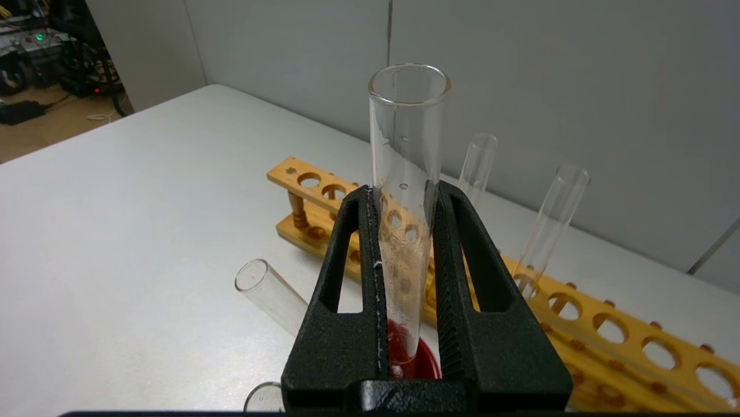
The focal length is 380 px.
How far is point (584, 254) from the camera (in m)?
0.418
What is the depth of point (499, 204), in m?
0.476
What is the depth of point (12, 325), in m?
0.326
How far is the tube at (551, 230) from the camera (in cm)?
20.4
